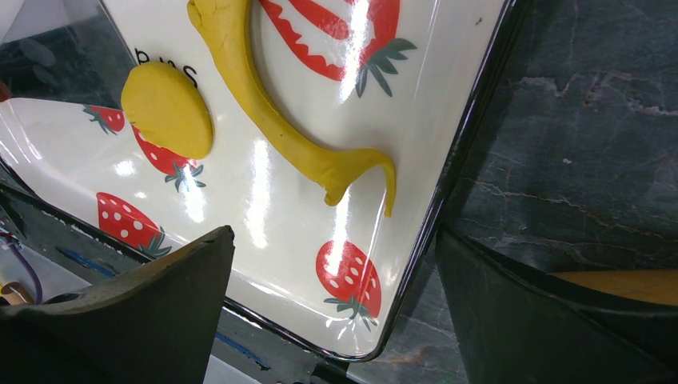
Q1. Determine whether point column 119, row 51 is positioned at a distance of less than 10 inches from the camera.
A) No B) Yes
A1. B

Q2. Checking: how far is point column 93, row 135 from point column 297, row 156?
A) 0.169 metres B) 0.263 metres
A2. A

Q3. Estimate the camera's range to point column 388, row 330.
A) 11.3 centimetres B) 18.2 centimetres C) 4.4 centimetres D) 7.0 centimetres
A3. B

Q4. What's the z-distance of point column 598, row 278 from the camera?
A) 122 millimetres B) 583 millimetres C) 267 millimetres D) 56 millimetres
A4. A

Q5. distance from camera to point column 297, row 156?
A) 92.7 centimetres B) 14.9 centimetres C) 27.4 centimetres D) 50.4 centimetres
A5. B

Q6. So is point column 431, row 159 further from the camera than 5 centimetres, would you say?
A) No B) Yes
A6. B

